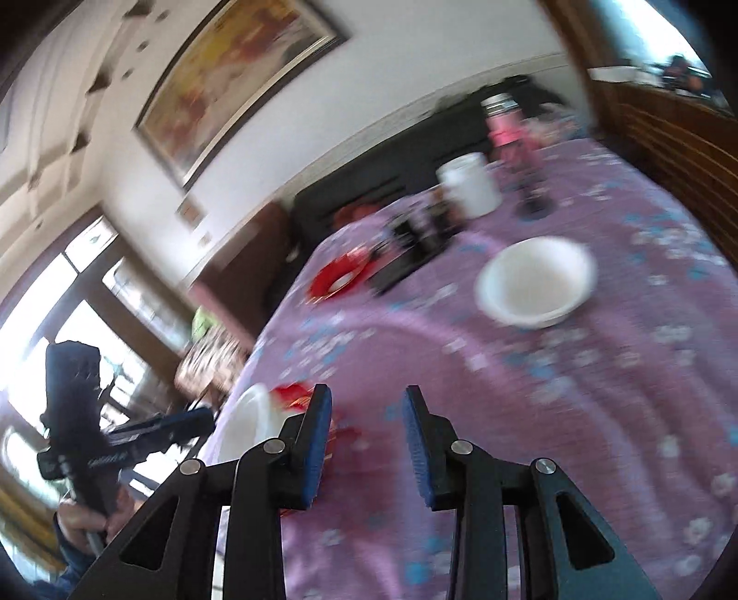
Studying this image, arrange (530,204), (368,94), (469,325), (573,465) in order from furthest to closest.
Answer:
1. (368,94)
2. (530,204)
3. (469,325)
4. (573,465)

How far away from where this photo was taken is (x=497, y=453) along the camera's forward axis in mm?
210

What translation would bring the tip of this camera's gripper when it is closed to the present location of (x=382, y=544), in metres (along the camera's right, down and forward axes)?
(0.015, 0.164, 0.064)

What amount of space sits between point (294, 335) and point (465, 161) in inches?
18.90

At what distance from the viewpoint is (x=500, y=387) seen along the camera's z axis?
0.252 metres

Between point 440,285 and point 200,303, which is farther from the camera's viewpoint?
point 200,303

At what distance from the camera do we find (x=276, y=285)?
67.86 inches

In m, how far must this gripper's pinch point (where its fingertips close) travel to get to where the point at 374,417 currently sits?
0.208

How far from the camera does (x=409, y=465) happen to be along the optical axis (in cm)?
24.8

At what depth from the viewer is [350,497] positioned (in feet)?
0.837

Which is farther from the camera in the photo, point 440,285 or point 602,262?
point 440,285

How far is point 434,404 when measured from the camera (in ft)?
0.945

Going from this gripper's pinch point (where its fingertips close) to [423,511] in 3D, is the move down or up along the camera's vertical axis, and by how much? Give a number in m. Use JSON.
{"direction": "down", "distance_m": 0.131}

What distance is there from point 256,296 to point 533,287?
62.67 inches

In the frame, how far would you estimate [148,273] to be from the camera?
2.716 metres

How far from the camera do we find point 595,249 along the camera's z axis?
0.893 feet

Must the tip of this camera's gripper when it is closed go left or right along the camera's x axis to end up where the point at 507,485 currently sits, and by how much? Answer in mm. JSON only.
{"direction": "right", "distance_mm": 39}

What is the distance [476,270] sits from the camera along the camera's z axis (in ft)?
1.282

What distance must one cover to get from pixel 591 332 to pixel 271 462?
302mm

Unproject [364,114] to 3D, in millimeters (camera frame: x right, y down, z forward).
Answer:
(1, -1280, 1437)

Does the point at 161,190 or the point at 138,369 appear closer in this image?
the point at 161,190

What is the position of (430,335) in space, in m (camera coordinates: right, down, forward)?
(0.086, 0.021, 0.361)

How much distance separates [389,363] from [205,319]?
2795mm

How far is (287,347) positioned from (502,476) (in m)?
0.527

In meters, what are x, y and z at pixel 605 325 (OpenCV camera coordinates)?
(0.248, 0.006, 0.213)

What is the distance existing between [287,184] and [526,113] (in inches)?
66.22

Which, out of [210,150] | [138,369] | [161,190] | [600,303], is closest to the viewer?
[600,303]
